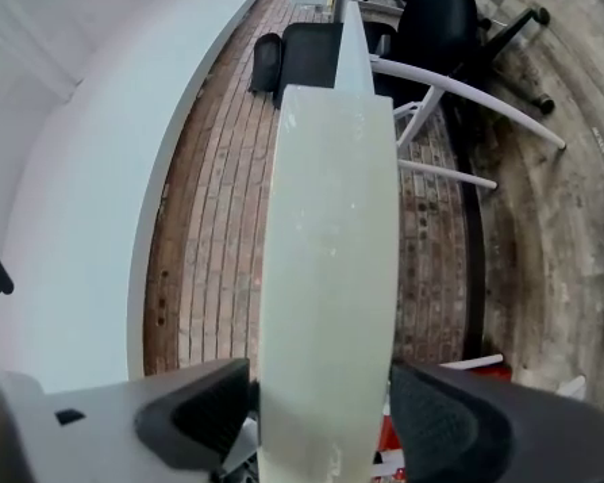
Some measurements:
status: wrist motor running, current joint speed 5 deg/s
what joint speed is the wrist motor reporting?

5 deg/s

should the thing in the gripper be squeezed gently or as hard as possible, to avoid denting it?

gently

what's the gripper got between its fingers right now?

it's holding a long, pale whitish block or box.

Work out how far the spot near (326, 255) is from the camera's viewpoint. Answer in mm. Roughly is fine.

The depth is 91 mm.

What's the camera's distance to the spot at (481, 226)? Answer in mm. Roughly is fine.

I'd say 731 mm.

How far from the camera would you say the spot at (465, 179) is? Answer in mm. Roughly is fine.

742 mm, roughly.

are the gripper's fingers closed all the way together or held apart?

they're held apart by the object between them.

